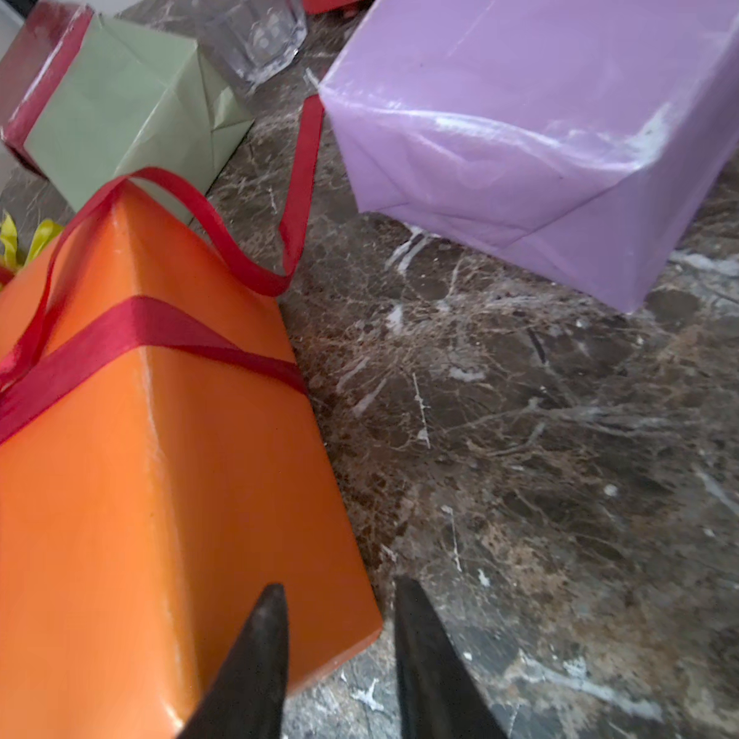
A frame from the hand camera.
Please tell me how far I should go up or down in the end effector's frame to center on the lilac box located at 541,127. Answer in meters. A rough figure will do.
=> 0.09 m up
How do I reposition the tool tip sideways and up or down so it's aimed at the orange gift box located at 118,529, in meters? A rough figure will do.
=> 0.06 m to the left and 0.00 m up
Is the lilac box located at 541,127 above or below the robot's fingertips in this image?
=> above
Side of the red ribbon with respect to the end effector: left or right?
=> left
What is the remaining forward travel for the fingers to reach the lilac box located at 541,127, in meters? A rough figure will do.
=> 0.07 m
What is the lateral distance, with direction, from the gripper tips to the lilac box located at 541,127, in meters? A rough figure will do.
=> 0.06 m to the right
